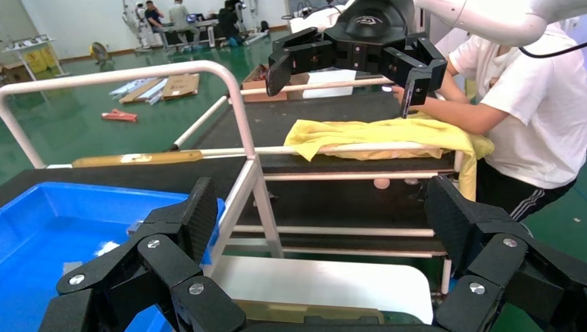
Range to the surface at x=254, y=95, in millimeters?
Looks like 1830 millimeters.

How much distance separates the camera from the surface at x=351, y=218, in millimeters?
Around 1511 millimeters.

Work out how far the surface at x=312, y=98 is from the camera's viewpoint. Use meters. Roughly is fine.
It's roughly 1.75 meters from the lens.

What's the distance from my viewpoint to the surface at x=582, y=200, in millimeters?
About 2258 millimeters.

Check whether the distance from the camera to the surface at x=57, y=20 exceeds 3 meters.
Yes

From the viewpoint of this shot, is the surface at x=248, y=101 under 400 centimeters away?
Yes

